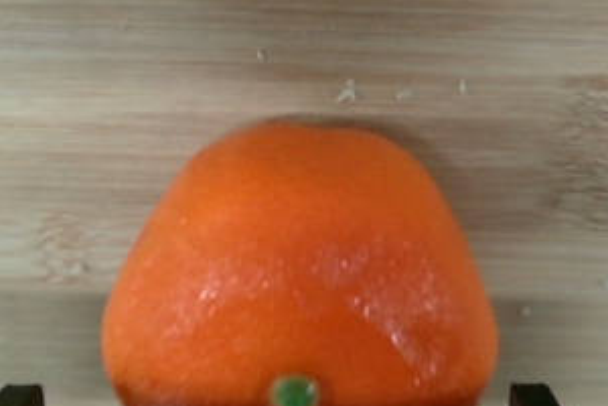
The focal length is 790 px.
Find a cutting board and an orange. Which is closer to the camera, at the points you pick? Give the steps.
Cutting board: at (280, 116), depth: about 17.8 cm
Orange: at (296, 340), depth: about 12.9 cm
Compare the depths: 12.9 < 17.8
Closer to the camera: orange
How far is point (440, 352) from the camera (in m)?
0.134
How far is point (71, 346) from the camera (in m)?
0.197
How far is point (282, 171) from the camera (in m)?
0.148
